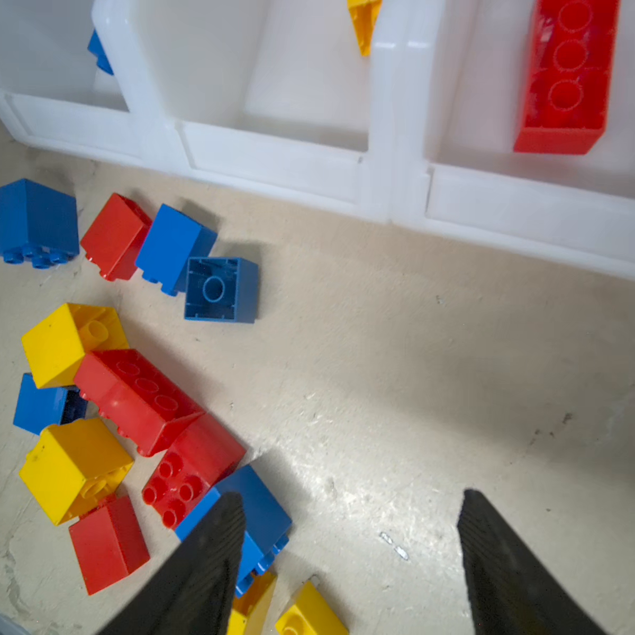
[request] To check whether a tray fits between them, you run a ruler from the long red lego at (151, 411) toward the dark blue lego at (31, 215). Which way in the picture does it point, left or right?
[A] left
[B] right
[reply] A
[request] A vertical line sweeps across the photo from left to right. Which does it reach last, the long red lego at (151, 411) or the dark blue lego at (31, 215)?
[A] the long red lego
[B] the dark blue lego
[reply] A
